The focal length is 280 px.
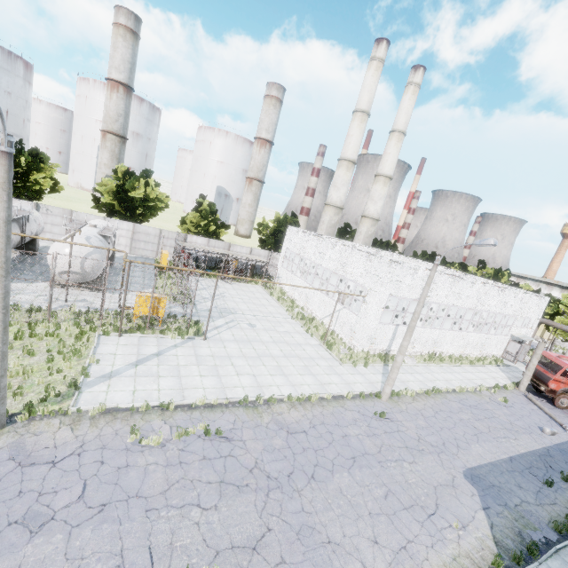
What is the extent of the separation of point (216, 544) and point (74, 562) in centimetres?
329

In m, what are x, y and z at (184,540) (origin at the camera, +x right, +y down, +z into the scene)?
(-2.66, 6.86, 7.58)

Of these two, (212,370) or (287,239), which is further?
(287,239)

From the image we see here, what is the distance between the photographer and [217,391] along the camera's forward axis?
13820 mm

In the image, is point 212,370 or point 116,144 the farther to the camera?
point 116,144

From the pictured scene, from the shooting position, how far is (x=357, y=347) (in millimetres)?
22922

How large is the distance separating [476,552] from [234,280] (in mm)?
29204

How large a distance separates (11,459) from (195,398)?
19.7 feet

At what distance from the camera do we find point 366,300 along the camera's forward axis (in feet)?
74.6

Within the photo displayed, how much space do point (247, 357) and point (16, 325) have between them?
39.8ft

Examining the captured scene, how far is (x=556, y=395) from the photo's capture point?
22547mm

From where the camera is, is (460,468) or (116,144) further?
(116,144)

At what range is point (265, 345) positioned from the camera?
19984 millimetres

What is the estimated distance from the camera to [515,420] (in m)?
19.0

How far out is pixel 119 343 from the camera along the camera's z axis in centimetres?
1561

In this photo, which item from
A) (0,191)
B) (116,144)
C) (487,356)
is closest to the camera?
(0,191)

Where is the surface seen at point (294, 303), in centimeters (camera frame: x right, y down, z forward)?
(111, 208, 3092)

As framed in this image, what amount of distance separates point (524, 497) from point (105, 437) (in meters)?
17.4

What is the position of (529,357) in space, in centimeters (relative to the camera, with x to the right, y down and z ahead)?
(3124, 932, 3616)

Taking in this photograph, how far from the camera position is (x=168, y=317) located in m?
19.6

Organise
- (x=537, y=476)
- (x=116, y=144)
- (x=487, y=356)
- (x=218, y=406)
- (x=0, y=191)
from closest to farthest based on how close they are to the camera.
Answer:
(x=0, y=191)
(x=218, y=406)
(x=537, y=476)
(x=487, y=356)
(x=116, y=144)

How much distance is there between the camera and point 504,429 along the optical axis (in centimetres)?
1755

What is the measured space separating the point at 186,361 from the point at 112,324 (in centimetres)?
538
